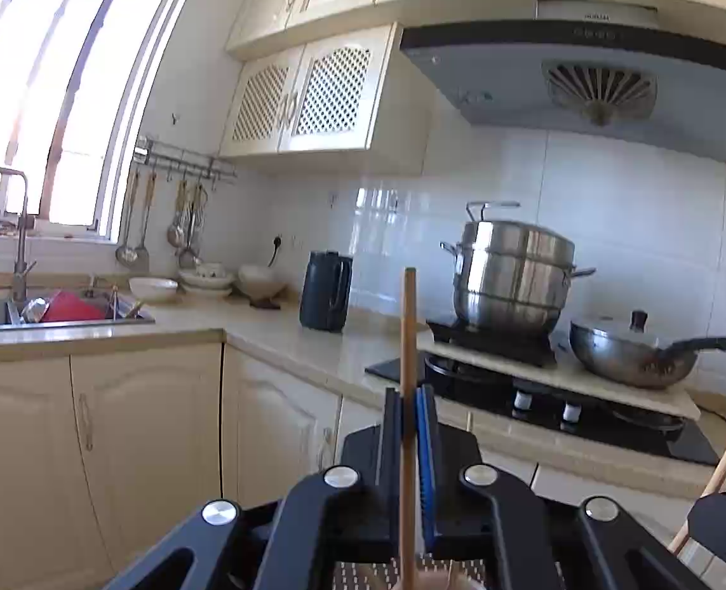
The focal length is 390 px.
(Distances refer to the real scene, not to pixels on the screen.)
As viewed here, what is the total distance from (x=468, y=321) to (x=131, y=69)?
1483 mm

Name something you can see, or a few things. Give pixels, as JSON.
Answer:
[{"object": "window", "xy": [38, 86]}]

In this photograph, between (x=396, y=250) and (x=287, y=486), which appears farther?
(x=396, y=250)

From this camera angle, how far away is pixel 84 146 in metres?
1.076

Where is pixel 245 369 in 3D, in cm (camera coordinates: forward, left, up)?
(95.3, 30.1, -18.6)

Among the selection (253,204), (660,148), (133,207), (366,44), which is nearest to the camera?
(660,148)

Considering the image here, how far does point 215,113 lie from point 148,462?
1.282 m

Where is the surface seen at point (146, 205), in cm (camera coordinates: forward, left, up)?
(125.8, 80.5, 32.7)

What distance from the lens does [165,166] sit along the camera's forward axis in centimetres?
128.0

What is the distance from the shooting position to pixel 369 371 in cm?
81.8

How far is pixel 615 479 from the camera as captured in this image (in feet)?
1.570

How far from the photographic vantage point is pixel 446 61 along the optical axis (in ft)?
2.621

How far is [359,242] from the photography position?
1.471 m

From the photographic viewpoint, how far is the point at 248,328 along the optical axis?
1.040 meters

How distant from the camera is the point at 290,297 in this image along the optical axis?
1617 mm

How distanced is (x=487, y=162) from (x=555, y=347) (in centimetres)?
62.8

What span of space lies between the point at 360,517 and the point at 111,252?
1437 millimetres
